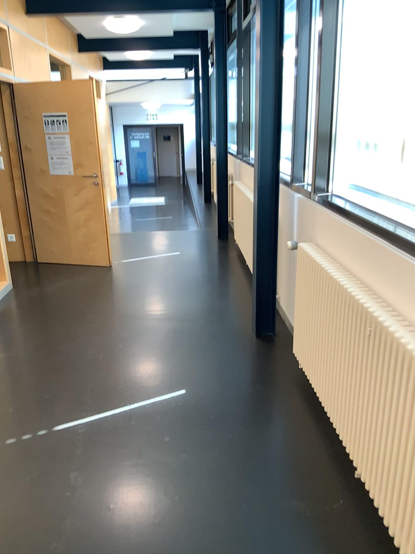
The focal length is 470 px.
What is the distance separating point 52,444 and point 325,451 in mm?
1367

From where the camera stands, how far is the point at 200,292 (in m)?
4.46

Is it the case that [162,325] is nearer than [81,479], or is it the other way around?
[81,479]

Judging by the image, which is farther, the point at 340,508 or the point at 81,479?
the point at 81,479

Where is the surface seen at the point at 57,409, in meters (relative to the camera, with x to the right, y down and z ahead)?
(-0.86, 0.76, 2.69)

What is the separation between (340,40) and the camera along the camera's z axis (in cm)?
265

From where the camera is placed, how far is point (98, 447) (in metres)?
2.37

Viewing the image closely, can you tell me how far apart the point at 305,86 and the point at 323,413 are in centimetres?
193

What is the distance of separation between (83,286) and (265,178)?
2137 mm

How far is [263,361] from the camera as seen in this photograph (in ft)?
10.5

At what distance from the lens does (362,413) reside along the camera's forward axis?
1.92m

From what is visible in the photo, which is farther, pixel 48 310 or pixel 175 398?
pixel 48 310

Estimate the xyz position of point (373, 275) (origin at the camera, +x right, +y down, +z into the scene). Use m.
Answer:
(0.71, -0.01, 2.01)

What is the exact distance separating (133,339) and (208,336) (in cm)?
57

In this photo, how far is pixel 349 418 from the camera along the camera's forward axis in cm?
209

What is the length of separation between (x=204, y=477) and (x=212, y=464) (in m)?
0.10

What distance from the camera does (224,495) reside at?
2.05 m

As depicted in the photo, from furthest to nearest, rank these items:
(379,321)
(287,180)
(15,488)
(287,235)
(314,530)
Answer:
1. (287,235)
2. (287,180)
3. (15,488)
4. (314,530)
5. (379,321)

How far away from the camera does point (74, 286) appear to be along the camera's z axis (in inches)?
187

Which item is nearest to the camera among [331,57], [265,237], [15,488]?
[15,488]

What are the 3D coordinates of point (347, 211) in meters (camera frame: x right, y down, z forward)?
(0.69, -0.32, 2.31)

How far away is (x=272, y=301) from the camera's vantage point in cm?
383

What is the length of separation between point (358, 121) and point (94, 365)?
2290 mm
